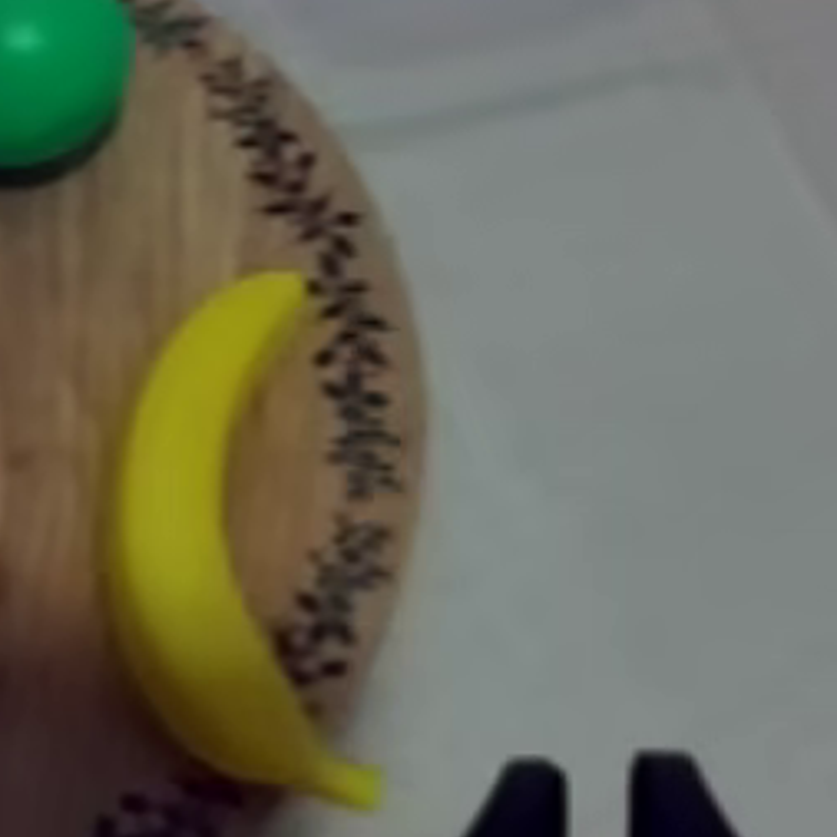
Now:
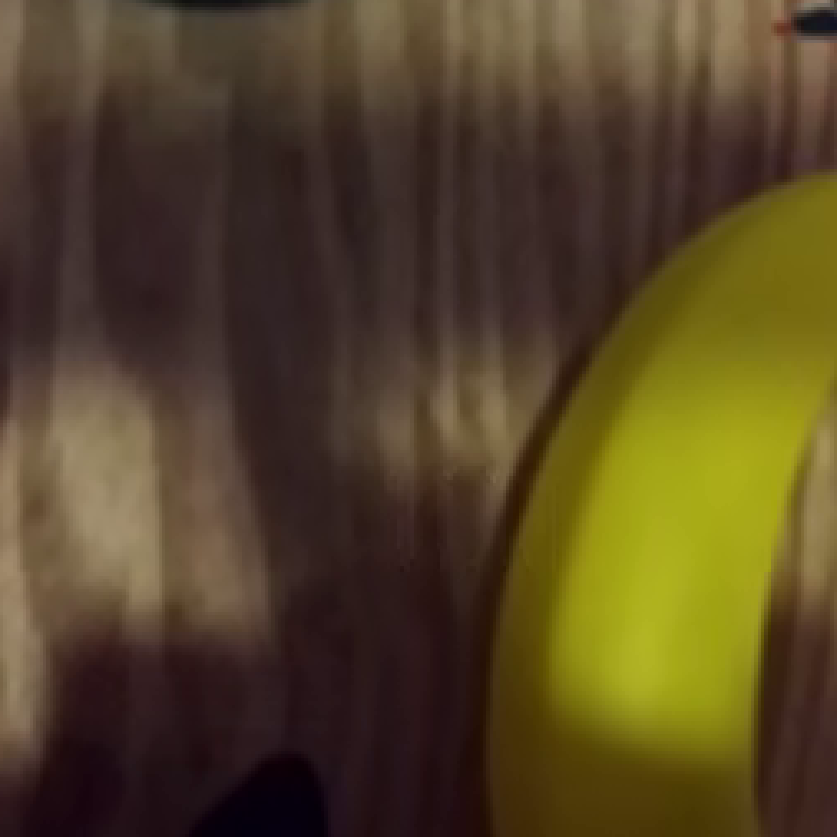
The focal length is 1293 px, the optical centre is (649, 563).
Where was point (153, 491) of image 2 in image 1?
out of view
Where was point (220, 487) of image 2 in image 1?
out of view
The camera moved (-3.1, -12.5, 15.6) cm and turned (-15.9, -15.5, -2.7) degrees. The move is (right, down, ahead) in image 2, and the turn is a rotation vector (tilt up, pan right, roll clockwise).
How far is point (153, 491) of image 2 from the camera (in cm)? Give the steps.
In image 1: out of view, so can't triangulate
Estimated depth ≈ 15.5 cm
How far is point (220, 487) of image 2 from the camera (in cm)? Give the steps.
In image 1: out of view, so can't triangulate
Estimated depth ≈ 15.7 cm
